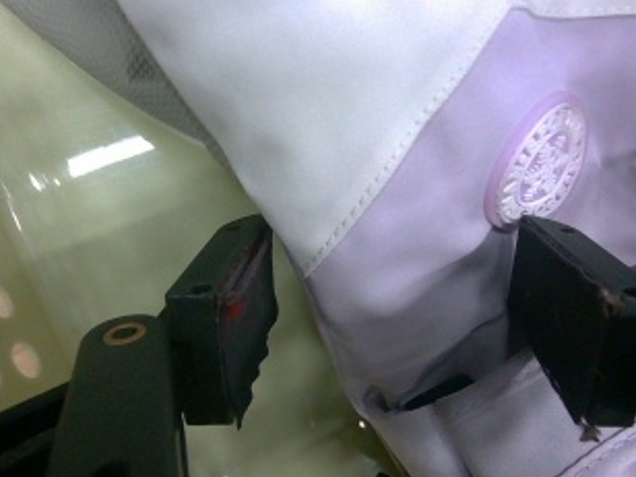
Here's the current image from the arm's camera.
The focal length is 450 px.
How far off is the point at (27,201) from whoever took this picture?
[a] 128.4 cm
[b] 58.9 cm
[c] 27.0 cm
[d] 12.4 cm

[d] 12.4 cm

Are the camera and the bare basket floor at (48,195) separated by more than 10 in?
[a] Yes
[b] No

[b] No

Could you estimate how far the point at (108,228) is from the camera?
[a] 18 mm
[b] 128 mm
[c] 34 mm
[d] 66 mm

[b] 128 mm

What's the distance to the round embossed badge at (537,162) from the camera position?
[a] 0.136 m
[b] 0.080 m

[b] 0.080 m

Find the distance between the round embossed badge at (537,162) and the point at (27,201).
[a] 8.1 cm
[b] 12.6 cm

[b] 12.6 cm

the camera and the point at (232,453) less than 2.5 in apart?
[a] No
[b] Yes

[a] No

